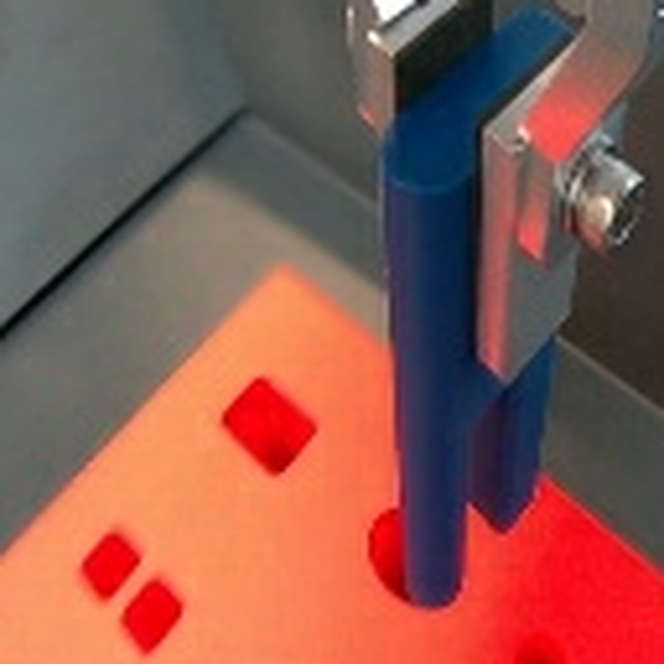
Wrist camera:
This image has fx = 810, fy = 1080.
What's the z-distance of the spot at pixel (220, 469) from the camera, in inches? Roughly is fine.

12 in

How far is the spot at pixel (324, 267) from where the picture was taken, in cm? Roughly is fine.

43 cm

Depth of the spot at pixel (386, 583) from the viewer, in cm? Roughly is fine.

30 cm

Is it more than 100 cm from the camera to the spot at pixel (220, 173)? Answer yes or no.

No

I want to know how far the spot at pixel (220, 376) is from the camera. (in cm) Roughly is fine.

34 cm

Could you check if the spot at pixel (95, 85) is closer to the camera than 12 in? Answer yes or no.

No

